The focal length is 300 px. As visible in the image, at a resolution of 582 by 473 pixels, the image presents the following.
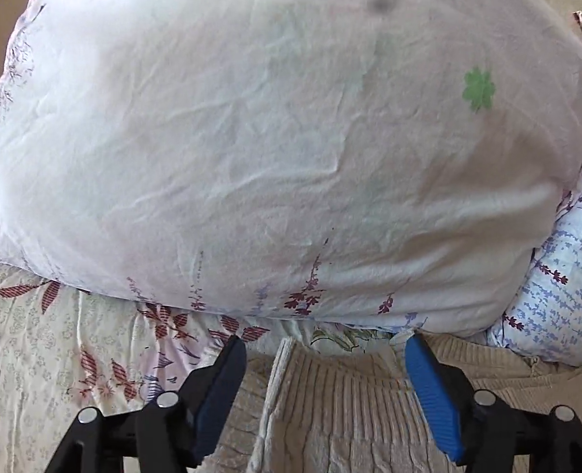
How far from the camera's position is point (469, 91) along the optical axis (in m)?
0.11

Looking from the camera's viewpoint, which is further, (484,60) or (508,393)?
(508,393)

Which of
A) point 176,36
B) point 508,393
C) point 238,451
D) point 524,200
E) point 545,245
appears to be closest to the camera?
point 176,36

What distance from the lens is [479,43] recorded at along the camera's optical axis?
103 mm

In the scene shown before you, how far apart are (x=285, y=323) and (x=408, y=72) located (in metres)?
0.18

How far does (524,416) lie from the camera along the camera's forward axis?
5.3cm

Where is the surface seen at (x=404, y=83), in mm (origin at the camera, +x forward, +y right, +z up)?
(109, 46, 68)

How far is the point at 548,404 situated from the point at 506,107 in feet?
0.96

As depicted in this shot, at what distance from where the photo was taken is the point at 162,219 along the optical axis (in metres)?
0.13

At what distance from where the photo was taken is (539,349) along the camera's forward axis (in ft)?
0.70

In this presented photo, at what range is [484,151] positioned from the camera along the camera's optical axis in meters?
0.13

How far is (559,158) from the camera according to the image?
149 mm

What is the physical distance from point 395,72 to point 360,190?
56 millimetres

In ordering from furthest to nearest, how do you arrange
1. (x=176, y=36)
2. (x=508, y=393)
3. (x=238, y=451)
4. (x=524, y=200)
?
1. (x=508, y=393)
2. (x=524, y=200)
3. (x=238, y=451)
4. (x=176, y=36)

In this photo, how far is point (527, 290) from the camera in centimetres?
22.6

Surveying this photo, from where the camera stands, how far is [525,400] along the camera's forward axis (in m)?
0.18

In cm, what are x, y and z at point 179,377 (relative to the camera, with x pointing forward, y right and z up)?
(16.2, -7.3, -8.5)

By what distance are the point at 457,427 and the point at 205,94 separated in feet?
0.47

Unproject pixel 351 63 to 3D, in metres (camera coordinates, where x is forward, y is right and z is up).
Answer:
(0.105, 0.022, 0.071)

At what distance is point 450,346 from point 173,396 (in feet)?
0.77

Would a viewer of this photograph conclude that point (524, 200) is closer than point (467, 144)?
No

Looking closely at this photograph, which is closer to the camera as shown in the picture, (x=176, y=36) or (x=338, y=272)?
(x=176, y=36)

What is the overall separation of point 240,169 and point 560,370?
415mm
